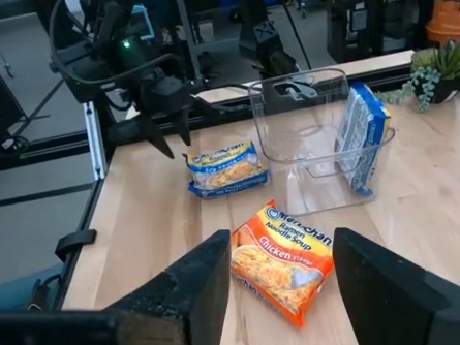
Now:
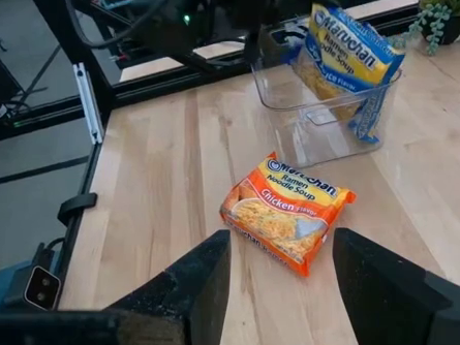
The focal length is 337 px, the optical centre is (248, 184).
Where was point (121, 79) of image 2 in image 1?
[127, 116]
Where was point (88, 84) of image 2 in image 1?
[96, 122]
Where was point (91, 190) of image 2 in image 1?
[91, 227]
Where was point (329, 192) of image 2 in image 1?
[325, 243]
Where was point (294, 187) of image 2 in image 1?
[291, 236]
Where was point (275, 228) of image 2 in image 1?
[272, 277]
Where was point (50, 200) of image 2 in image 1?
[42, 228]
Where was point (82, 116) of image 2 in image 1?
[87, 151]
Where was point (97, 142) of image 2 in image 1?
[100, 177]
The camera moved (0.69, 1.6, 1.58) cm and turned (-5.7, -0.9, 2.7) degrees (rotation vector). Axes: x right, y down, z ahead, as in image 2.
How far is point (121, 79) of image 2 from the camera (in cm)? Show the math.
Match in image 1: (127, 116)
Lens distortion: small
Without the rotation = (127, 116) rotated by (5.7, 0.9, -2.7) degrees = (126, 87)
Parallax in y = 87 − 79 = 8 px, too small to triangulate
Depth ≈ 76.7 cm
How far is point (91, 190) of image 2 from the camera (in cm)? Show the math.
Match in image 1: (91, 227)
Lens distortion: small
Without the rotation = (91, 227) rotated by (5.7, 0.9, -2.7) degrees = (100, 200)
Parallax in y = 200 − 190 = 10 px
Pixels from centre = 200 − 184 = 16 px
Depth = (focal length × move down − pixels from centre × move ahead) ÷ parallax = (337 × 1.6 − 16 × 1.58) ÷ 10 = (539.2 − 25.28) ÷ 10 = 513.92 ÷ 10 = 51.4 cm
